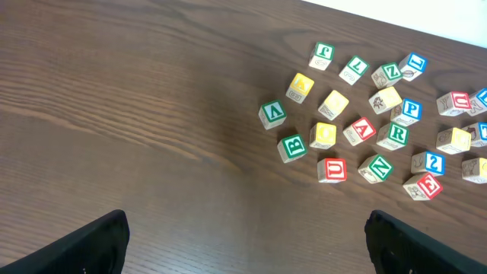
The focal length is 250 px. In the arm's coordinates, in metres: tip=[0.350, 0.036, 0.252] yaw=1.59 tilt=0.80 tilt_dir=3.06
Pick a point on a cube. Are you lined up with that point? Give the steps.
Cube: at (333, 105)
Where the gripper would land if it went straight down: (224, 223)
Offset right in the image ~ 0.159 m
Offset up in the image ~ 0.171 m
Image right, in the arm's axes = (cos(yaw), sin(yaw)) = (cos(1.59), sin(1.59)) = (-0.019, 1.000)
Image up, in the arm's axes = (-sin(yaw), cos(yaw)) = (-1.000, -0.019)
Move = offset right * image right + offset up * image up = 0.159 * (-0.019, 1.000) + 0.171 * (-1.000, -0.019) = (-0.174, 0.156) m
Target = tip + move = (0.350, 0.036) + (-0.174, 0.156) = (0.176, 0.192) m
Length of the move = sqrt((-0.174)**2 + 0.156**2) = 0.234 m
Lined up (within 0.02 m)? 0.234 >= 0.02, so no
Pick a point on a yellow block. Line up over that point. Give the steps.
Yellow block: at (301, 84)
Where the gripper would land if it went straight down: (224, 223)
Offset right in the image ~ 0.111 m
Offset up in the image ~ 0.205 m
Image right, in the arm's axes = (cos(yaw), sin(yaw)) = (cos(1.59), sin(1.59)) = (-0.019, 1.000)
Image up, in the arm's axes = (-sin(yaw), cos(yaw)) = (-1.000, -0.019)
Move = offset right * image right + offset up * image up = 0.111 * (-0.019, 1.000) + 0.205 * (-1.000, -0.019) = (-0.207, 0.107) m
Target = tip + move = (0.350, 0.036) + (-0.207, 0.107) = (0.143, 0.143) m
Length of the move = sqrt((-0.207)**2 + 0.107**2) = 0.233 m
Lined up before the move (within 0.02 m)? 0.233 >= 0.02, so no
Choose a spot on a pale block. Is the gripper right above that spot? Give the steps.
Pale block: at (386, 99)
Where the gripper would land if it went straight down: (224, 223)
Offset right in the image ~ 0.248 m
Offset up in the image ~ 0.186 m
Image right, in the arm's axes = (cos(yaw), sin(yaw)) = (cos(1.59), sin(1.59)) = (-0.019, 1.000)
Image up, in the arm's axes = (-sin(yaw), cos(yaw)) = (-1.000, -0.019)
Move = offset right * image right + offset up * image up = 0.248 * (-0.019, 1.000) + 0.186 * (-1.000, -0.019) = (-0.191, 0.244) m
Target = tip + move = (0.350, 0.036) + (-0.191, 0.244) = (0.159, 0.280) m
Length of the move = sqrt((-0.191)**2 + 0.244**2) = 0.310 m
Lined up (within 0.02 m)? 0.310 >= 0.02, so no
